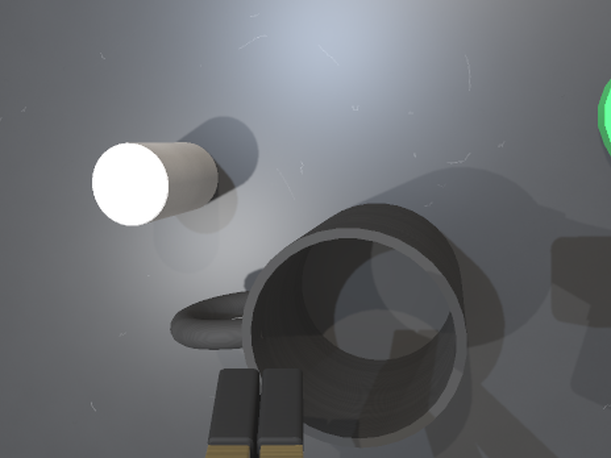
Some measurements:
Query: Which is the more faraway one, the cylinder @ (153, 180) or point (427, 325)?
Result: point (427, 325)
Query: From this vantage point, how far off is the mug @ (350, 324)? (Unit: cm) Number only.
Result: 27.5
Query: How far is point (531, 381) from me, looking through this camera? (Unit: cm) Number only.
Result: 26.7
